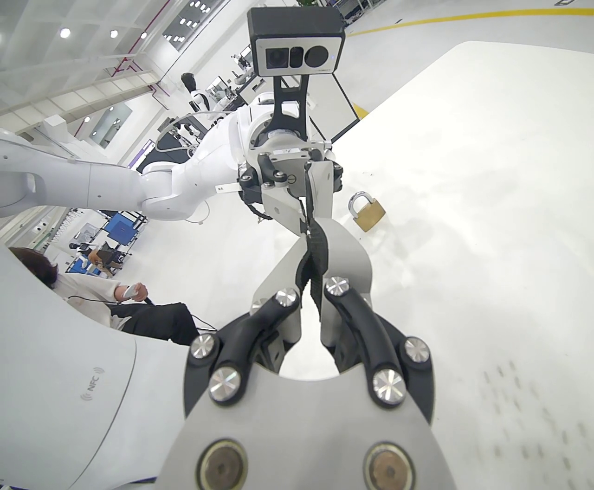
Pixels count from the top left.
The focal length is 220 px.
What's the distance to the lock at x=368, y=214 from the camera position? Reply in plain English. -> Roughly 0.33 meters.
What's the distance to pixel x=118, y=154 from the camera position? Reply in plain English. -> Roughly 5.00 meters.
What's the distance to pixel x=326, y=220 from the camera position? Reply in plain English. -> Roughly 0.12 meters.
